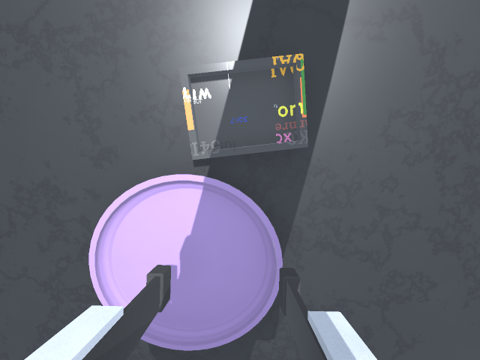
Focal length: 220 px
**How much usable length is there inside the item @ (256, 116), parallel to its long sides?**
2.7 in.

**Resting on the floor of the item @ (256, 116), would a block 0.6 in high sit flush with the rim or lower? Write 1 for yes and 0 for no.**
0

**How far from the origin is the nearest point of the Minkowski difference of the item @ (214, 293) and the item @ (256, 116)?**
0.4 in.

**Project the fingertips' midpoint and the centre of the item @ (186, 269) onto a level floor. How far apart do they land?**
1.2 in.

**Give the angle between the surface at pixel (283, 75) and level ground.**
0°.

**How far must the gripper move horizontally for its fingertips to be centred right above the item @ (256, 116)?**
4.4 in.

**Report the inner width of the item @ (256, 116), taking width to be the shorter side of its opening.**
1.9 in.

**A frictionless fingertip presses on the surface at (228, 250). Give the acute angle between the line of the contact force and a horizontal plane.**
90°.

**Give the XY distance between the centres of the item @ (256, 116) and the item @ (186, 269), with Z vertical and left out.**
4.9 in.

